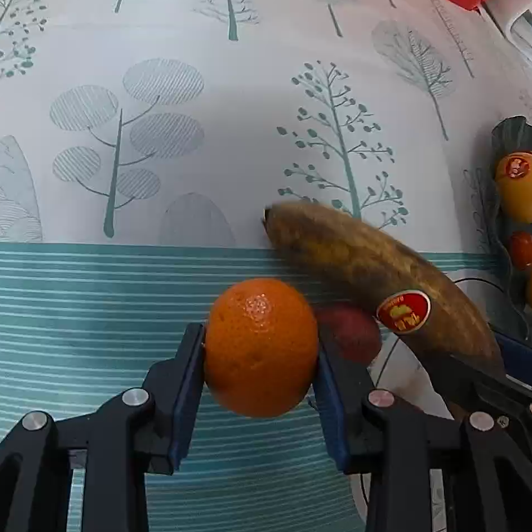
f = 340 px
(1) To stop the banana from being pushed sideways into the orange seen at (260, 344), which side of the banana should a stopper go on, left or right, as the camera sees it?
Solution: left
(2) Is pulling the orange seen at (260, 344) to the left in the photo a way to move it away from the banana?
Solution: yes
